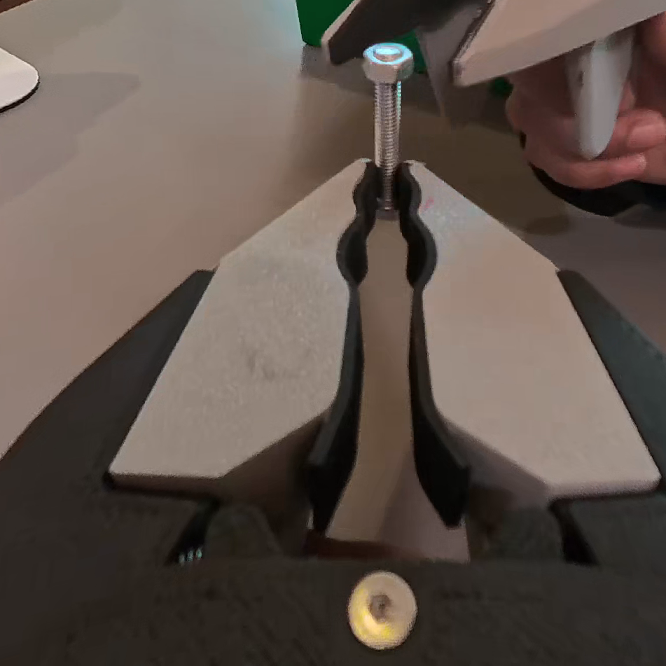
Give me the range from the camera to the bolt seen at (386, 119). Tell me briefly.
I'd say 12.1 centimetres.

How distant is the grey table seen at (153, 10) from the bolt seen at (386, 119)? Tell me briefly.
They're about 36.9 centimetres apart.

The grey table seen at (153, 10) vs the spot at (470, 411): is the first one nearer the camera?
Nope.

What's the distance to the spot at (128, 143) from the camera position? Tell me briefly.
Roughly 30.8 centimetres.

